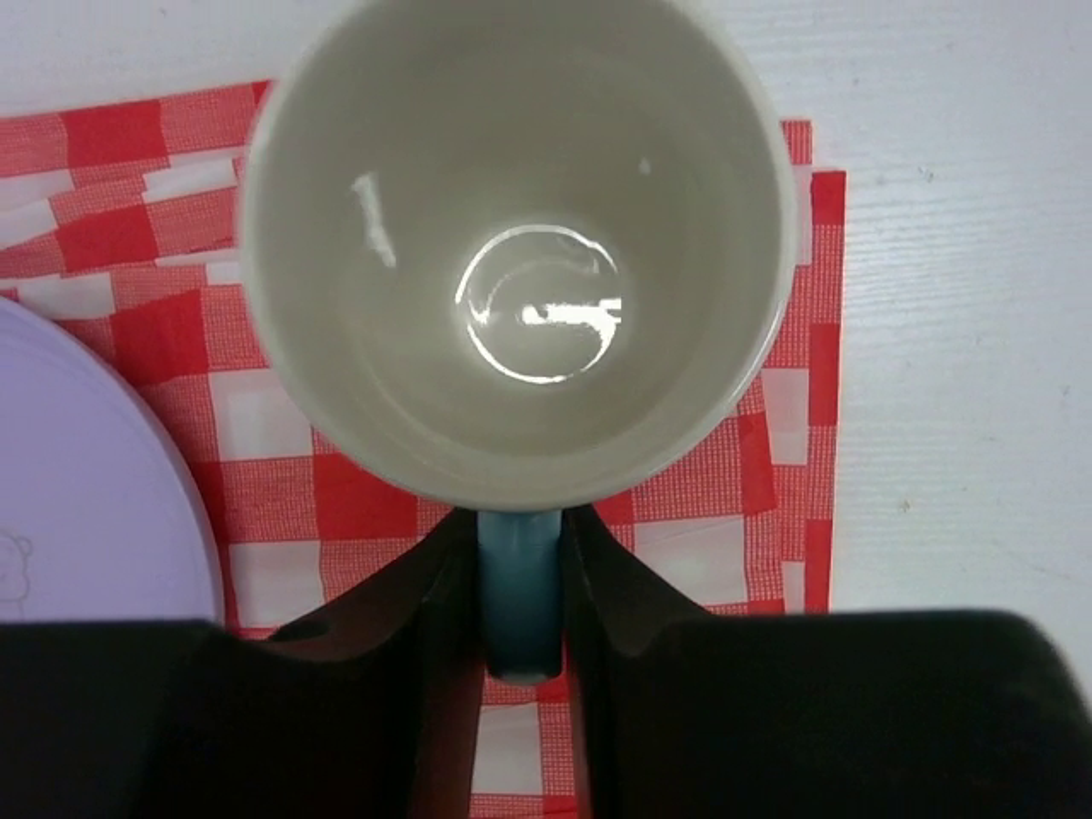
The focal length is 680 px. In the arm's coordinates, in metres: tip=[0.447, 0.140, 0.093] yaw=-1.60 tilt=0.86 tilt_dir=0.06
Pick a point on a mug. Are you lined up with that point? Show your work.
Mug: pixel (522, 224)
Spot straight below the gripper: (525, 501)
Offset right in the picture ≈ 0.000 m
Offset up in the picture ≈ 0.062 m
Picture right, in the arm's axes = (cos(yaw), sin(yaw)) = (cos(-1.60), sin(-1.60)) = (-0.029, -1.000)
Picture up, in the arm's axes = (-sin(yaw), cos(yaw)) = (1.000, -0.029)
Move = offset right × picture right + offset up × picture up = 0.000 × (-0.029, -1.000) + 0.062 × (1.000, -0.029) = (0.062, -0.002) m
Goal = tip + move = (0.447, 0.140) + (0.062, -0.002) = (0.509, 0.138) m
Length of the move = √(0.062² + (-0.002)²) = 0.062 m
Lined up (within 0.02 m)? 0.062 ≥ 0.02, so no
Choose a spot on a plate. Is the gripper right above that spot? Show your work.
Plate: pixel (87, 497)
Spot straight below the gripper: (525, 501)
Offset right in the picture ≈ -0.151 m
Offset up in the picture ≈ -0.007 m
Picture right, in the arm's axes = (cos(yaw), sin(yaw)) = (cos(-1.60), sin(-1.60)) = (-0.029, -1.000)
Picture up, in the arm's axes = (-sin(yaw), cos(yaw)) = (1.000, -0.029)
Move = offset right × picture right + offset up × picture up = -0.151 × (-0.029, -1.000) + (-0.007) × (1.000, -0.029) = (-0.003, 0.151) m
Goal = tip + move = (0.447, 0.140) + (-0.003, 0.151) = (0.444, 0.291) m
Length of the move = √((-0.003)² + 0.151²) = 0.151 m
Lined up (within 0.02 m)? 0.151 ≥ 0.02, so no
